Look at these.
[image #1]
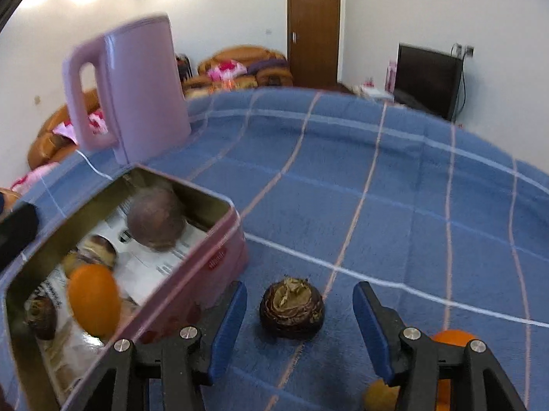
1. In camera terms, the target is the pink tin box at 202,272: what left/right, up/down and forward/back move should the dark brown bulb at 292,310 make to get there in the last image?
50 mm left / 20 mm up / 1 mm forward
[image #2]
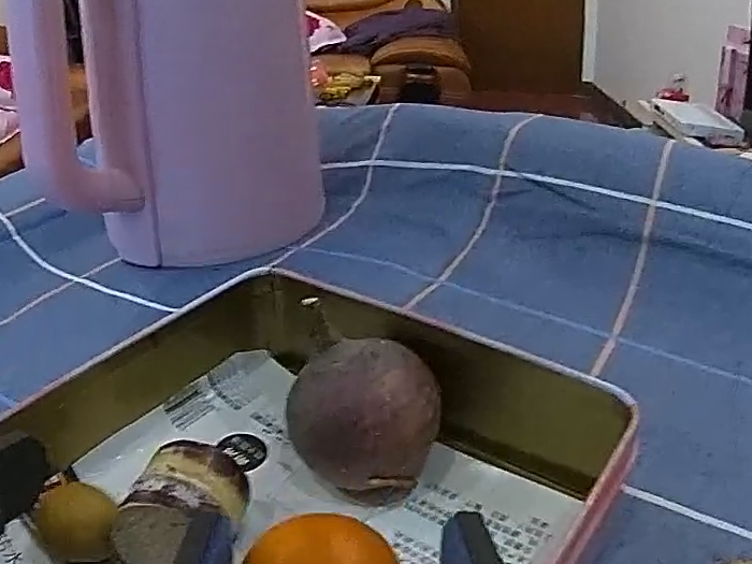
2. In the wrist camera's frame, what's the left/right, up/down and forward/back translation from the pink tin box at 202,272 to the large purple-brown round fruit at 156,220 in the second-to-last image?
50 mm left / 30 mm up / 28 mm forward
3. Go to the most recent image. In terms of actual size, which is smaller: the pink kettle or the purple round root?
The purple round root
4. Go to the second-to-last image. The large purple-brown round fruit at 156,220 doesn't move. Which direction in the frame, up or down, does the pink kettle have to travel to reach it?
Down
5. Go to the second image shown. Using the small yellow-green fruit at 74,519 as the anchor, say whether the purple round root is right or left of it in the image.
Right
